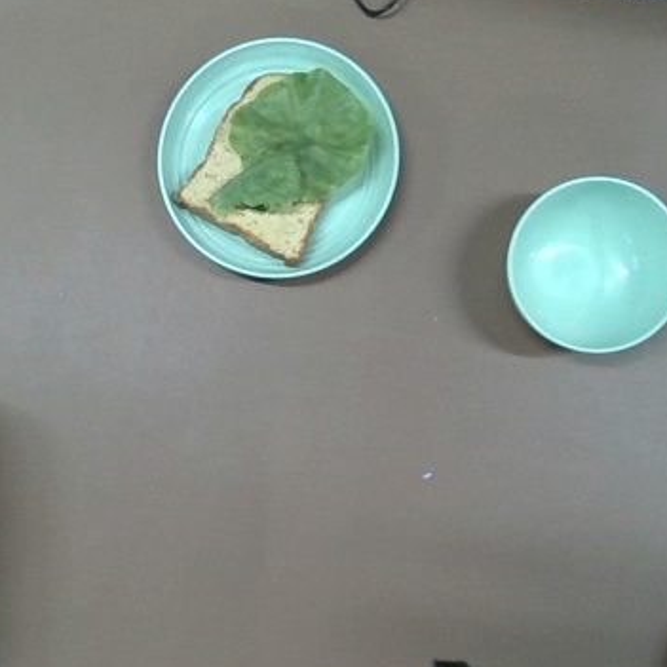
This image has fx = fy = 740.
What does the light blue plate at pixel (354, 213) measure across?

Approximately 20.0 cm.

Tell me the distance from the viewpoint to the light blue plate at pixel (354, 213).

Approximately 61.5 cm.

